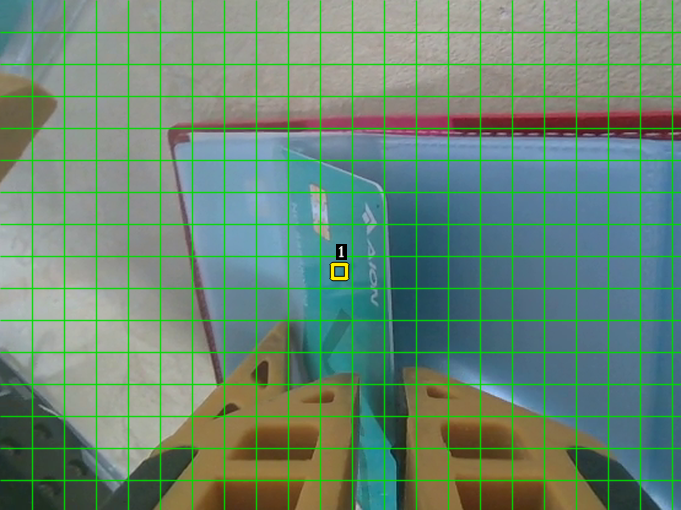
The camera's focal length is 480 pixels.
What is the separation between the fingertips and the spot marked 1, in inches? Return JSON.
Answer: {"result_in": 1.0}
